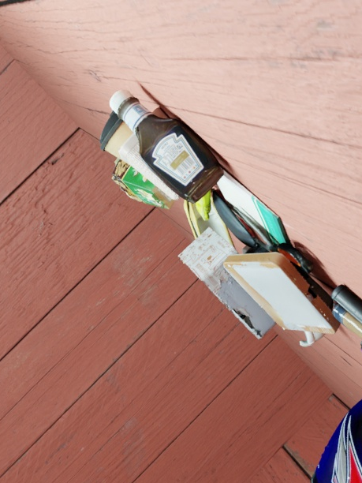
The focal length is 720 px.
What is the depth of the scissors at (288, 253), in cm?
114.4
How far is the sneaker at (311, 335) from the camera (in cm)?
145.0
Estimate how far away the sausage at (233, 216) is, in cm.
130.1
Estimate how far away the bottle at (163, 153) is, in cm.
102.8
